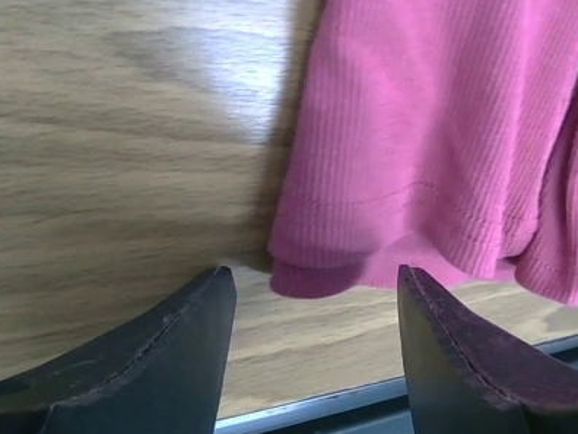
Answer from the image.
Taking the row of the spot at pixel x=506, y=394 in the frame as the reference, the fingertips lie above it.
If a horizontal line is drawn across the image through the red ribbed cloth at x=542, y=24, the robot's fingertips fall below it.
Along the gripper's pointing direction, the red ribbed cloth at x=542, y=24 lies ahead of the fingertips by 6.1 cm.
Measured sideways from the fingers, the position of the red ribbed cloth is 6.4 cm right.
